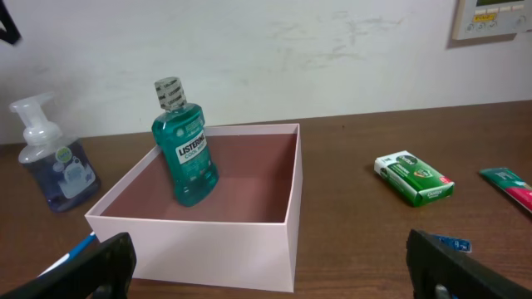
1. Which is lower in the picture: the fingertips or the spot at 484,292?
The spot at 484,292.
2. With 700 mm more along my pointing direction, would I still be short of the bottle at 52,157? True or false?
False.
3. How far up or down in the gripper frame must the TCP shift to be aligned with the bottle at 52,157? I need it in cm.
Down: 10.3 cm.
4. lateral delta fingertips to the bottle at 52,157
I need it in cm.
Left: 31.1 cm.
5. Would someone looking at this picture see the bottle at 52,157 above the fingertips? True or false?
True.
